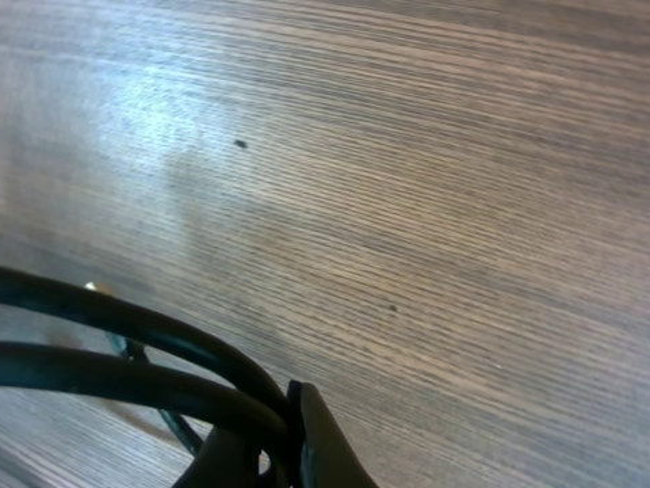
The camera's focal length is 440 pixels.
### How far does the camera sit from the spot at pixel (x=481, y=63)?
[a] 18.7 centimeters
[b] 12.1 centimeters
[c] 28.9 centimeters
[a]

### How far does the camera sit from the spot at pixel (x=417, y=149)?
[a] 4.6 centimeters
[b] 9.4 centimeters
[c] 2.2 centimeters
[d] 19.4 centimeters
[d]

### How far does the camera sit from the spot at pixel (x=53, y=88)?
[a] 57.5 centimeters
[b] 36.3 centimeters
[c] 22.9 centimeters
[d] 91.3 centimeters
[c]

### How far does the camera sit from the spot at pixel (x=524, y=228)?
[a] 18.8 centimeters
[b] 32.9 centimeters
[c] 57.6 centimeters
[a]

